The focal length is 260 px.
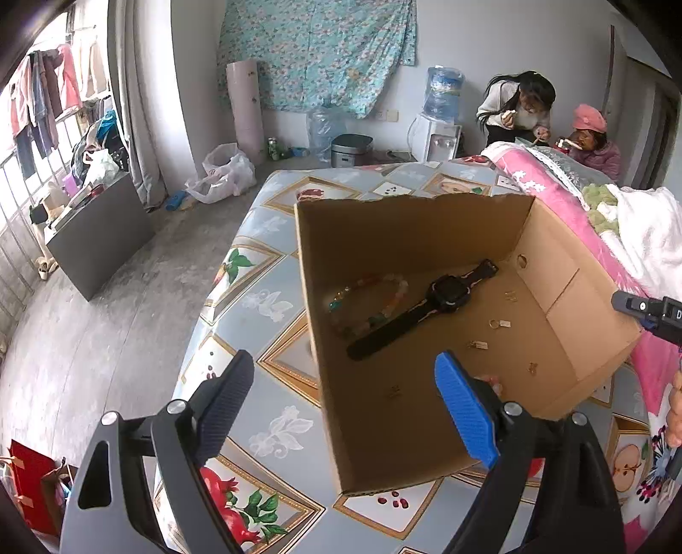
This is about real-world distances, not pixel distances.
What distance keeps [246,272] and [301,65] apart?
1.723 m

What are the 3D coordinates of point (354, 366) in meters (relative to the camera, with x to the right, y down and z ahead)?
(0.013, 0.077, 0.241)

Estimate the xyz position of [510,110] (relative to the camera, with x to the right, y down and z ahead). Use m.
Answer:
(0.942, -0.974, 0.968)

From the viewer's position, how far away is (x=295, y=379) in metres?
0.226

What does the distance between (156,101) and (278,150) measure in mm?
951

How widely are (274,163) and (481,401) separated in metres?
1.866

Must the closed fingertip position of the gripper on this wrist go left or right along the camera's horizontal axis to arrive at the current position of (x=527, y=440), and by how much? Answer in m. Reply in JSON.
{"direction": "right", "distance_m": 0.054}

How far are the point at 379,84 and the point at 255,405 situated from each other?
1881mm

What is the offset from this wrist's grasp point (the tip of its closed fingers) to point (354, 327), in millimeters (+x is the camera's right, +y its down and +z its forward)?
(15, 7, 134)

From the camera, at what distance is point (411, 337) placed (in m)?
0.259

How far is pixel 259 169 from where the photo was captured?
5.124ft

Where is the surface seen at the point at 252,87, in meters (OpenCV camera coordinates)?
(-0.558, -1.261, 1.238)

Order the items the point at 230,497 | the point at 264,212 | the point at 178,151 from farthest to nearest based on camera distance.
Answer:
the point at 178,151, the point at 264,212, the point at 230,497

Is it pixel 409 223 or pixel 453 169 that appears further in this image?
pixel 453 169

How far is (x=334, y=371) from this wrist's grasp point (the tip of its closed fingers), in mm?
118

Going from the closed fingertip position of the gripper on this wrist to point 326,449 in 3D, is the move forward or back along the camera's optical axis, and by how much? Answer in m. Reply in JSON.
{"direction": "forward", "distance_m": 0.053}

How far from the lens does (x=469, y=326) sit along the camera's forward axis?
0.865 ft

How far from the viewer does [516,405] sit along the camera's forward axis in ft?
0.217

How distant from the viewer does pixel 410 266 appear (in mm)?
300

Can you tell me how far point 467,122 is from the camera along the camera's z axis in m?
1.444

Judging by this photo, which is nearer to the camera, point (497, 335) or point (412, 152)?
point (497, 335)

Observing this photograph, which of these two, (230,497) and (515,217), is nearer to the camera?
(230,497)

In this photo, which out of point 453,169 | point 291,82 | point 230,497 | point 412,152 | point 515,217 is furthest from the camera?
point 412,152

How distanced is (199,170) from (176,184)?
0.199 metres

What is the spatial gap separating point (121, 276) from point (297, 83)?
1592mm

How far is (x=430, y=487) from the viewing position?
15.7cm

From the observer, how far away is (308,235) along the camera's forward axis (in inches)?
9.24
